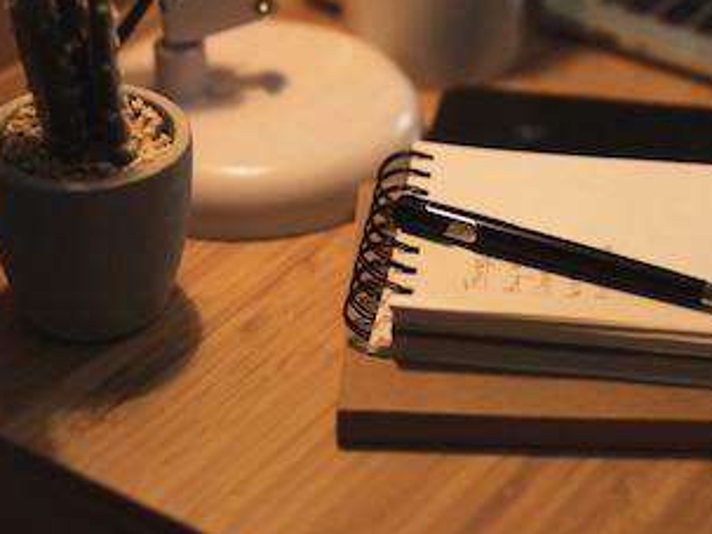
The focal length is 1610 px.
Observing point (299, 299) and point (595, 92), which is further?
point (595, 92)

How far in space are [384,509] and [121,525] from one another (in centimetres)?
13

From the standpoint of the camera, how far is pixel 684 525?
70cm

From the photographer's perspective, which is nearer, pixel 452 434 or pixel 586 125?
pixel 452 434

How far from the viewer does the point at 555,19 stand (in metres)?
1.07

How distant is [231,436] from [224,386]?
36mm

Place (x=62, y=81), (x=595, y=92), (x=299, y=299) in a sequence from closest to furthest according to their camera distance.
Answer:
(x=62, y=81) < (x=299, y=299) < (x=595, y=92)

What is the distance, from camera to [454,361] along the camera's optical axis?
29.7 inches

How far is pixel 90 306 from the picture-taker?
79cm

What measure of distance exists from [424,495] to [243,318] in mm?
162

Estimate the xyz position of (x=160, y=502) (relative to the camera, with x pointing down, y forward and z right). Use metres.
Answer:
(0.10, 0.72, -0.09)

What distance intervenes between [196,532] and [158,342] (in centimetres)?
13

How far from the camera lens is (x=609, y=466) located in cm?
73

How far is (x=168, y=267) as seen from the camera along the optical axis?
2.62ft

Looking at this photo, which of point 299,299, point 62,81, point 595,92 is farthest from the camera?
point 595,92

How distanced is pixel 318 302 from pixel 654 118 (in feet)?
0.81

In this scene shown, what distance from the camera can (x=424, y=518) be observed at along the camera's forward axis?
0.71 m

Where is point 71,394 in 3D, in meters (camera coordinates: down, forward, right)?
(0.06, 0.78, -0.14)

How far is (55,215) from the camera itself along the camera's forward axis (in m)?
0.74

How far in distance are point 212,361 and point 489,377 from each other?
144mm

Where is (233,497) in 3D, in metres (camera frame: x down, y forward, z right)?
(0.10, 0.72, -0.05)

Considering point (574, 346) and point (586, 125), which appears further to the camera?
point (586, 125)

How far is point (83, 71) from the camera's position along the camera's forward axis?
28.6 inches
